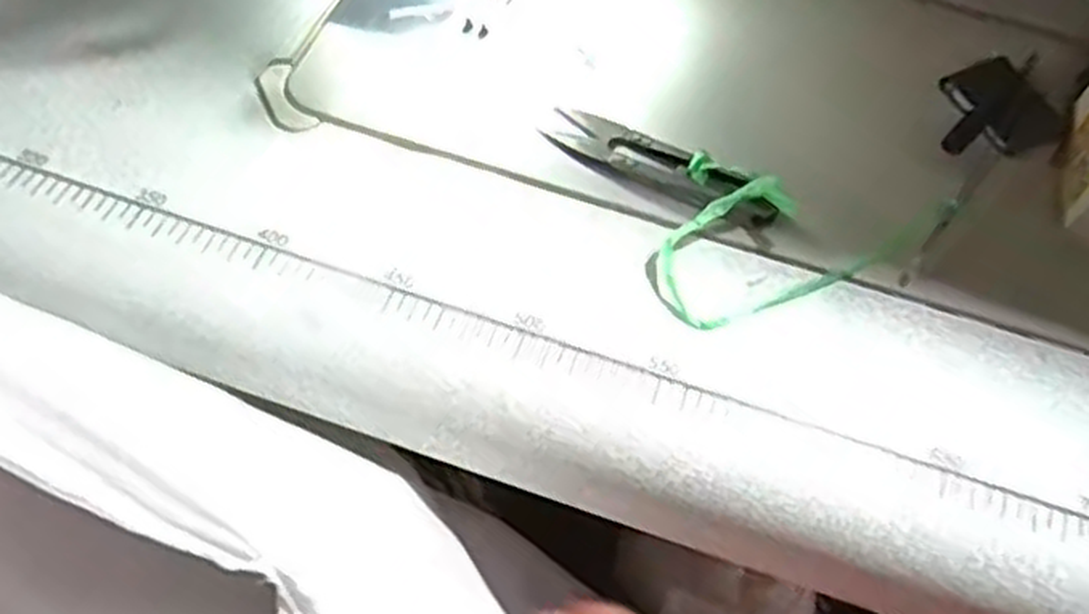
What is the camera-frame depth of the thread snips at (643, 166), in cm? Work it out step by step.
Opposite edges: (537, 128), (768, 224)
Physical span parallel to the image plane ~ 9.9 cm
Apparent span = sqrt((768 - 537)**2 + (224 - 128)**2) = 250 px
Focal length ~ 970 px
Depth = focal length * physical span / apparent span = 970 * 9.9 / 250 = 38.4 cm
